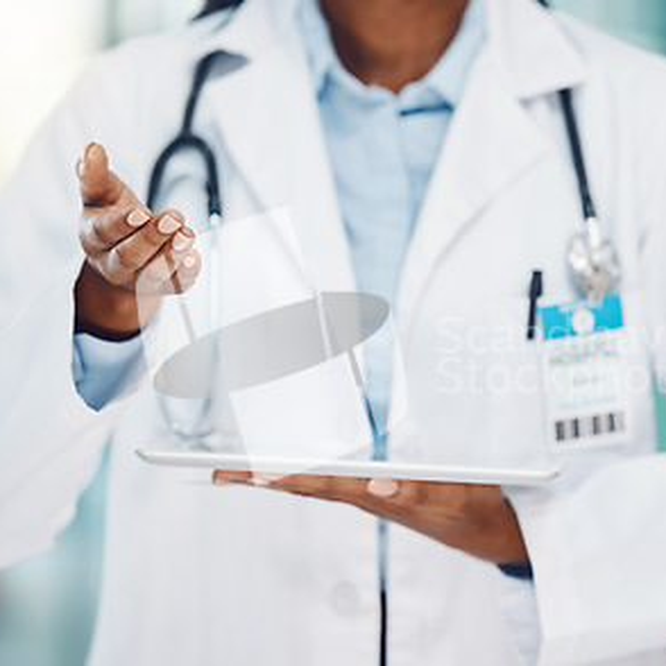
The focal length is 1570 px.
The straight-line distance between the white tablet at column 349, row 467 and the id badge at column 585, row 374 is 19.4cm.
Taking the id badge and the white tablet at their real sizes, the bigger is the white tablet.
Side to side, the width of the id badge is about 5.5cm.
